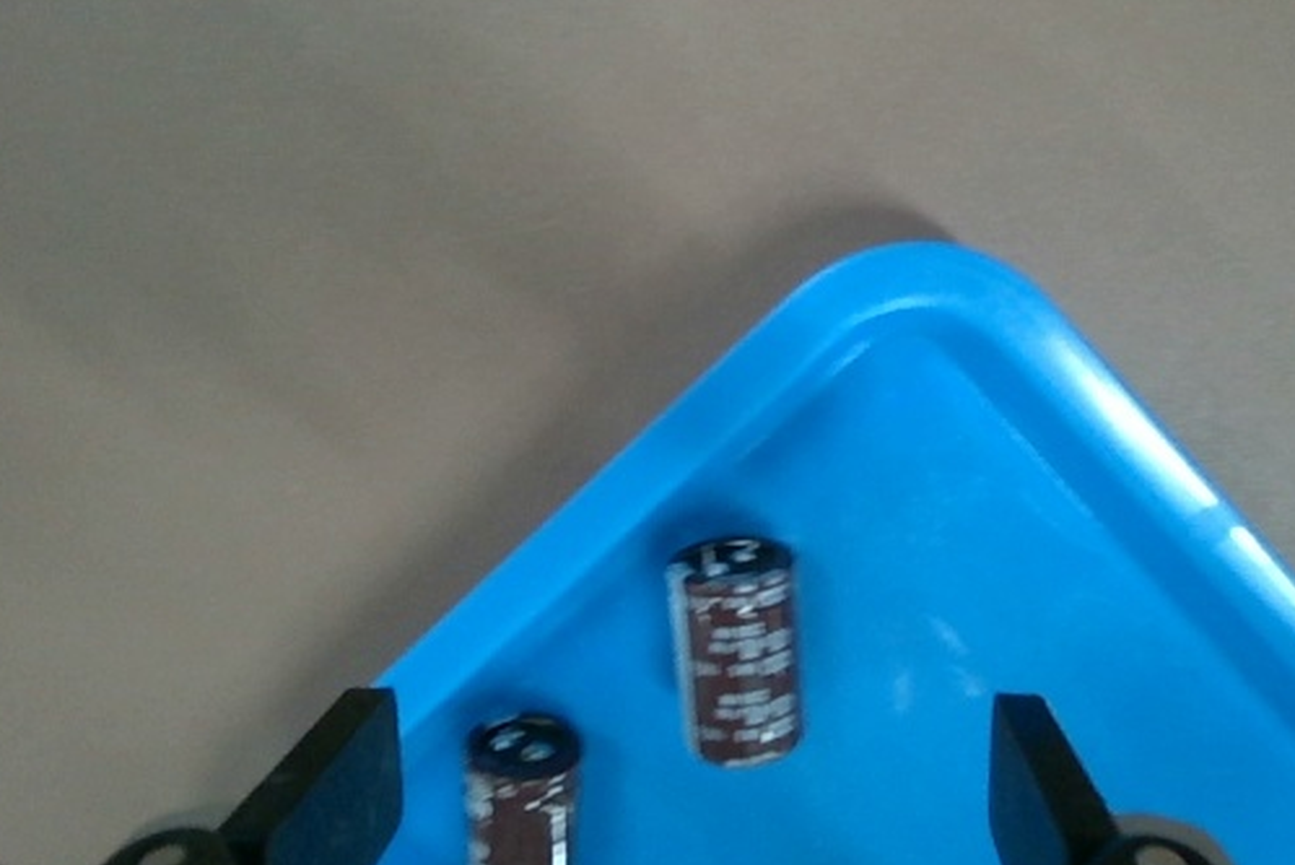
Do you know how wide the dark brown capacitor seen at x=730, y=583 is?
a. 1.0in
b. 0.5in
a
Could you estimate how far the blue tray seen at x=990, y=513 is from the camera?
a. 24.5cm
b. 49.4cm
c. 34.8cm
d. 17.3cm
a
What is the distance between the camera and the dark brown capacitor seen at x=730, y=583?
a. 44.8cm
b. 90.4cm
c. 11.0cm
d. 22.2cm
d
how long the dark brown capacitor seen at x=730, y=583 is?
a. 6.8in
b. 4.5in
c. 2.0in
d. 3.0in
c
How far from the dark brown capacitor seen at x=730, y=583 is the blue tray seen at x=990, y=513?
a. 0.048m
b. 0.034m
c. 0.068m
c
